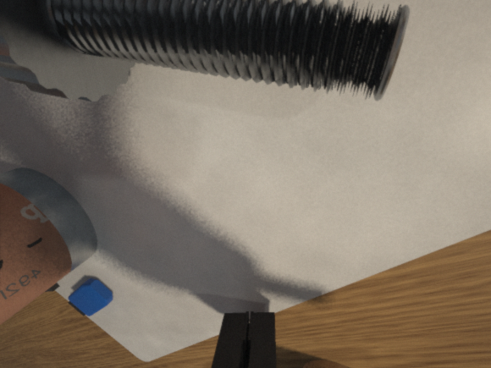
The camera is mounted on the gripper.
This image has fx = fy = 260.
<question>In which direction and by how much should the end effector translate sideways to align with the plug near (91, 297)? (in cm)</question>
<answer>10.0cm left.</answer>
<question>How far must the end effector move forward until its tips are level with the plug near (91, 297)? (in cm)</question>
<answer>3.8cm.</answer>
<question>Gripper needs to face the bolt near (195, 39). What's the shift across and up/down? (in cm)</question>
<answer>0.5cm left, 10.6cm up.</answer>
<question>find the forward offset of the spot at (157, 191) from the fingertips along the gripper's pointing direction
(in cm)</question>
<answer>0.7cm.</answer>
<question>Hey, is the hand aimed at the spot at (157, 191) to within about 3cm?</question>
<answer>No.</answer>
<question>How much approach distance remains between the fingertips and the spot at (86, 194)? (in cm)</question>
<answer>2.2cm.</answer>
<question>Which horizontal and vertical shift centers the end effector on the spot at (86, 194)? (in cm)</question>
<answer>7.9cm left, 5.9cm up.</answer>
